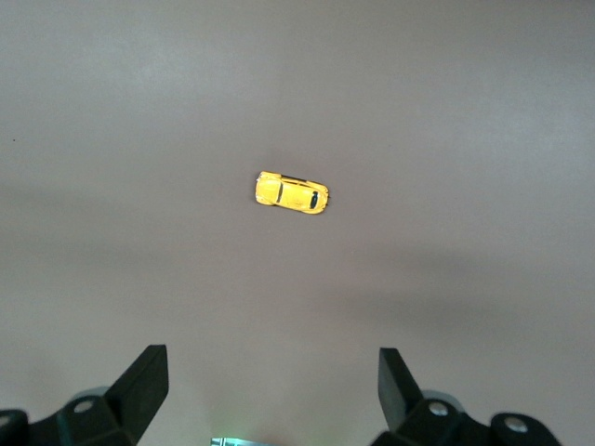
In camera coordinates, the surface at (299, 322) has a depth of 59.1 cm.
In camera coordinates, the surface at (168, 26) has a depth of 50.0 cm.
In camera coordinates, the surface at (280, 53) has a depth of 50.4 cm.
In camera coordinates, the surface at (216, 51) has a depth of 50.5 cm.
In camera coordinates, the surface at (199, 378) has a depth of 61.8 cm.
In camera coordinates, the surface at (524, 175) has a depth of 53.1 cm.
